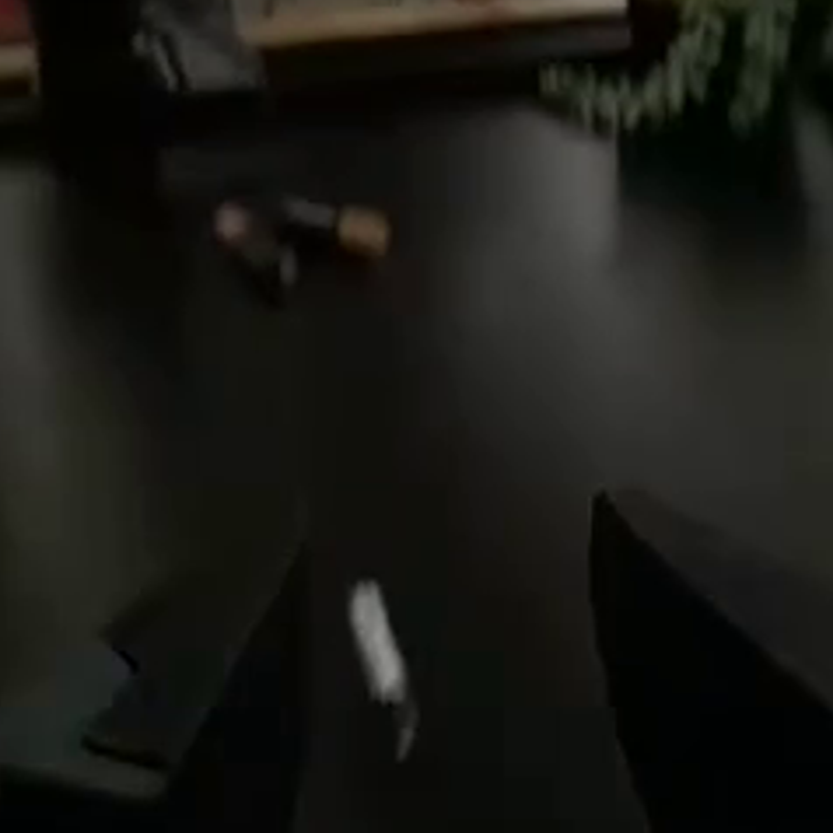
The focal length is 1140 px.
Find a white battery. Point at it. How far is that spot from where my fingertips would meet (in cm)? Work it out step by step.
Where the fingertips would meet: at (456, 527), depth ≈ 10.9 cm
White battery: at (379, 642), depth ≈ 25.9 cm
Ahead = object depth − fingertip depth = 25.9 − 10.9 = 15.0 cm
Right of the fingertips ≈ -0.3 cm
Down from the fingertips ≈ 5.2 cm
Distance = √(ahead² + right² + down²) = √(15.0² + (-0.3)² + 5.2²) = 15.9 cm
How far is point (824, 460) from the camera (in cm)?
32.6
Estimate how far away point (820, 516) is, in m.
0.305
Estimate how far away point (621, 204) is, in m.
0.476
